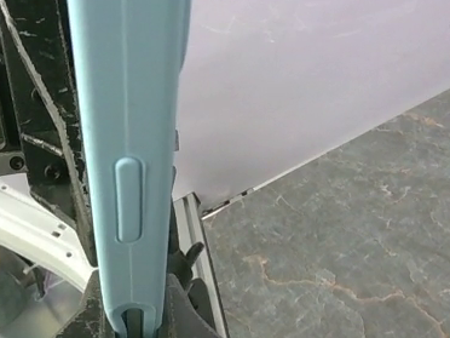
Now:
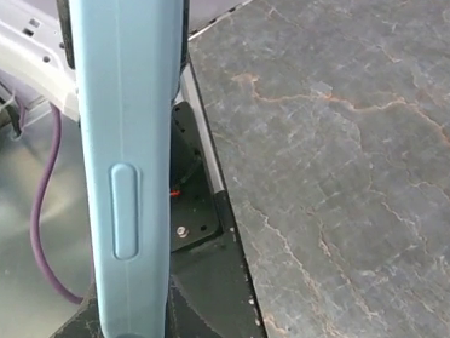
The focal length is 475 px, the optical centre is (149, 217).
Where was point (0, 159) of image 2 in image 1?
[22, 318]
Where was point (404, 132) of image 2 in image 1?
[405, 326]
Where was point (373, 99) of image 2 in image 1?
[373, 290]
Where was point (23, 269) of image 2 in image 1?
out of view
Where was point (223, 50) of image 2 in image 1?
[235, 231]
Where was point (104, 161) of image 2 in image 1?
moved
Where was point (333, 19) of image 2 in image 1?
[333, 211]
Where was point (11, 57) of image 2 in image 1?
[43, 244]
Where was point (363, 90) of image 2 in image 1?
[364, 280]
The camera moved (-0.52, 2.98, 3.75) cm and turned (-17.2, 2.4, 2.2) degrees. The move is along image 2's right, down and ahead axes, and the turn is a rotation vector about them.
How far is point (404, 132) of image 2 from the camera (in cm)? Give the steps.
Same point in image 1: (405, 326)
Lens distortion: small
Corrected for the turn = (405, 326) rotated by (17.2, -2.4, -2.2) degrees = (376, 172)
Parallax in y = 172 - 132 = 40 px
Pixels from centre = 172 - 217 = -45 px
Depth = (focal length × move down - pixels from centre × move ahead) / parallax = (475 × 2.98 - (-45) × 3.75) / 40 = (1415.5 - (-168.75)) / 40 = 1584.25 / 40 = 39.6 cm
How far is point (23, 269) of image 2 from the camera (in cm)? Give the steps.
Same point in image 1: out of view, so can't triangulate
Depth by eye ≈ 56.4 cm
